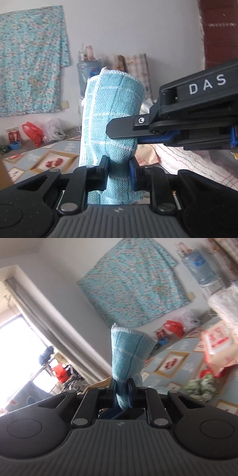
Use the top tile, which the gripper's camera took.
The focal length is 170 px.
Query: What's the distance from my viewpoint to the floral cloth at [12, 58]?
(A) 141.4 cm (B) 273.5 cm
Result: A
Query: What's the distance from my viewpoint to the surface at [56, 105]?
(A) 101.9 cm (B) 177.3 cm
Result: B
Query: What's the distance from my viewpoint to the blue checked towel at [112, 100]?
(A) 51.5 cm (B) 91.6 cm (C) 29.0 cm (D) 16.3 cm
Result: D
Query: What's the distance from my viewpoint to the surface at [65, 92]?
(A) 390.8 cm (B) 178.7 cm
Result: B
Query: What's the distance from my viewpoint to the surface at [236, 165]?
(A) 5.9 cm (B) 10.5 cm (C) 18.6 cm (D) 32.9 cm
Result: D
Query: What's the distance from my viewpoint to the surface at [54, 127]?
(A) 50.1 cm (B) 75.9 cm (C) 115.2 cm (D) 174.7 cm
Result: D
